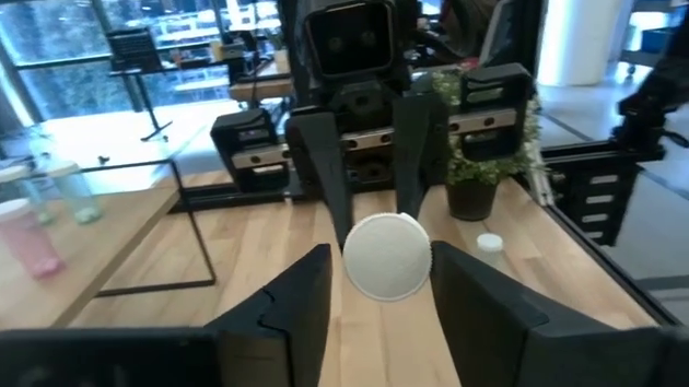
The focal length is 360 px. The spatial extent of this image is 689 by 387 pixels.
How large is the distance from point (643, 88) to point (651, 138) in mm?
93

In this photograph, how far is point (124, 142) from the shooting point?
362.0 centimetres

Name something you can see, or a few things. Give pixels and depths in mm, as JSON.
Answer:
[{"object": "cap", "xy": [386, 256], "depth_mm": 102}]

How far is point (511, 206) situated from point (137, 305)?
56.8 cm

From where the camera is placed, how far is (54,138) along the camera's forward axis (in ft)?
12.952

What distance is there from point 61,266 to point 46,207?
140 millimetres

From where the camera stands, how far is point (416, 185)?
171mm

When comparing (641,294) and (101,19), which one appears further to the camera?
(101,19)

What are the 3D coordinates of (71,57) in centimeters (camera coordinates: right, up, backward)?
(-301.8, 150.6, -390.7)

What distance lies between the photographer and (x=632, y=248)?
170.6 centimetres

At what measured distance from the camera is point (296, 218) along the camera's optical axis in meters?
0.615

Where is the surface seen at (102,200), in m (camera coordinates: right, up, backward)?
(-0.280, -0.008, -0.407)

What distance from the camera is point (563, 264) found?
0.439 meters

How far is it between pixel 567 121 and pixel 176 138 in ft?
12.313

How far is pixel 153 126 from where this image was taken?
3.906 metres

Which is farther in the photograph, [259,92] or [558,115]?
[558,115]

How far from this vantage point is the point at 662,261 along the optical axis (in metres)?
1.609

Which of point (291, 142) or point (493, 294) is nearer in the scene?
point (493, 294)
